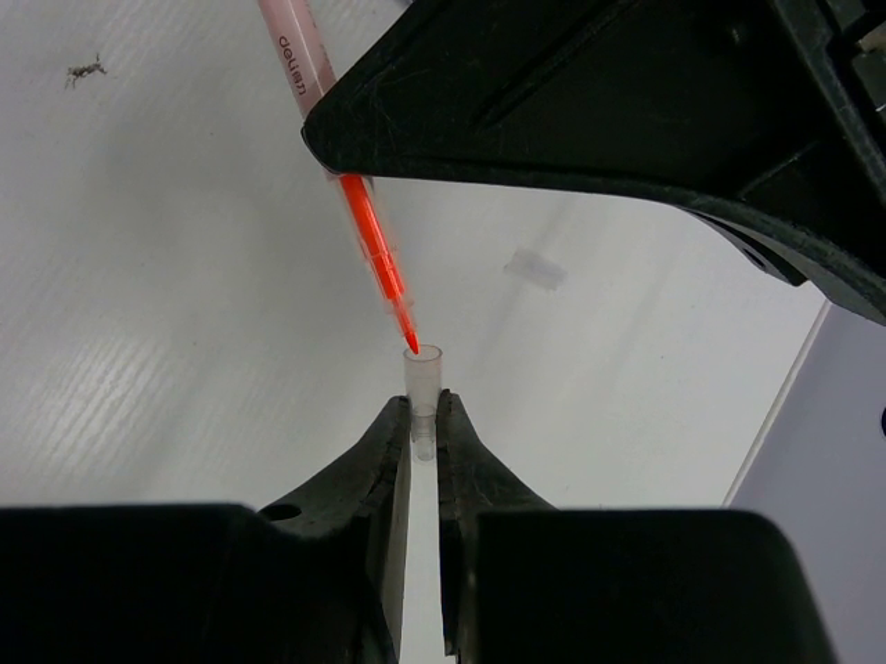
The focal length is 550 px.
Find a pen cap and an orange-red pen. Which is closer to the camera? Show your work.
Pen cap: at (422, 367), depth ≈ 13.7 cm
Orange-red pen: at (294, 31), depth ≈ 11.2 cm
Compare the depths: 11.2 < 13.7
Closer: orange-red pen
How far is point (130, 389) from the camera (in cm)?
24.4
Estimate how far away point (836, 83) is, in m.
0.085
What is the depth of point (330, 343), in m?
0.290
